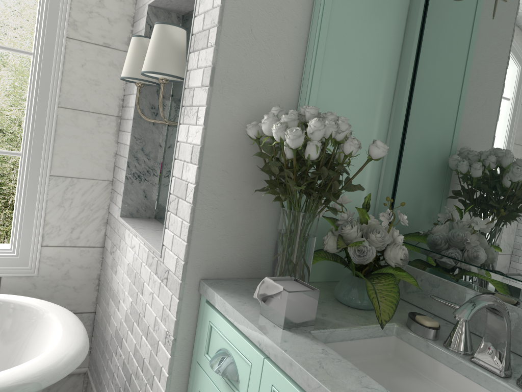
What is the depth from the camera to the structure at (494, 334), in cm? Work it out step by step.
Edges: (490, 294), (491, 371)
True size parallel to the image plane ≈ 19.7 cm
Size in the image = √((491 - 490)² + (371 - 294)²) = 77 px
Focal length ≈ 450 px
Depth = focal length · true size / size in the image = 450 · 19.7 / 77 = 115.1 cm
